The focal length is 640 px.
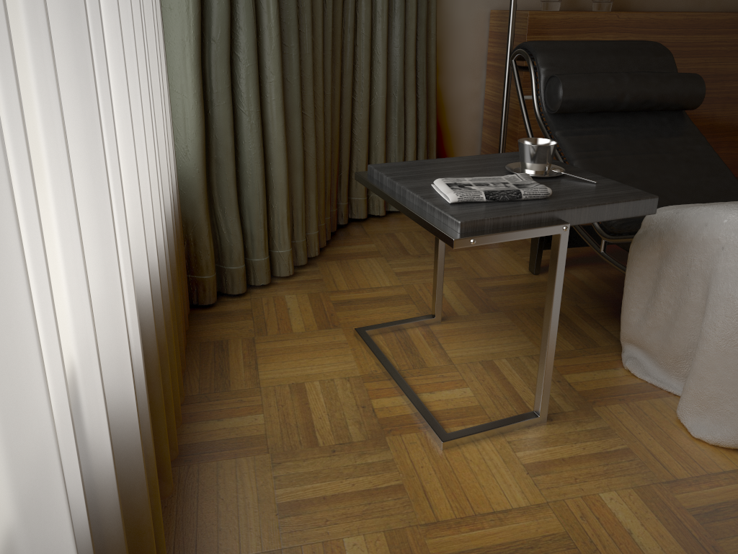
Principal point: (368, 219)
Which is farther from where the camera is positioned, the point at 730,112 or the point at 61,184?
the point at 730,112

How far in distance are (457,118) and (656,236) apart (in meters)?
1.82

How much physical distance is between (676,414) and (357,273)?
44.5 inches

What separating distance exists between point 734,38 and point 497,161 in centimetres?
204

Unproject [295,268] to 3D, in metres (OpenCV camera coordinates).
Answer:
(-0.27, 0.18, 2.34)

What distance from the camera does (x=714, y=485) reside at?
1300 millimetres

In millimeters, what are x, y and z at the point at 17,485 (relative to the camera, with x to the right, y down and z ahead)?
(-220, 166, 399)

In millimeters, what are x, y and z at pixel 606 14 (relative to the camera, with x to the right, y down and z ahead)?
(1068, -924, 2864)

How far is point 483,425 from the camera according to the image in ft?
4.75

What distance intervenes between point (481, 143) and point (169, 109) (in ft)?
6.90

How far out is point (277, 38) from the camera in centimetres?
198

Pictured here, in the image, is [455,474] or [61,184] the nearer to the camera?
[61,184]

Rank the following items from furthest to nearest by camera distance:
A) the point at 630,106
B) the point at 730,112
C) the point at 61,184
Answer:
the point at 730,112
the point at 630,106
the point at 61,184

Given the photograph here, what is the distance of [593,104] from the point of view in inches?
84.6

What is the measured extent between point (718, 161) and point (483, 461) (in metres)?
1.42

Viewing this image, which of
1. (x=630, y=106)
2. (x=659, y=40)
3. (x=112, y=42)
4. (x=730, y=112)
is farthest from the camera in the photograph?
(x=730, y=112)

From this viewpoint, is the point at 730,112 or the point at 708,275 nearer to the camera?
the point at 708,275

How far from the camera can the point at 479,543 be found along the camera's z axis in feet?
3.79

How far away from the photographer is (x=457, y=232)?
1.27 metres

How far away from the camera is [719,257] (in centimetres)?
141

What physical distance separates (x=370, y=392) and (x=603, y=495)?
22.8 inches

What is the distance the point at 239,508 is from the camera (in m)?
1.23

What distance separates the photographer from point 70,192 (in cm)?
57
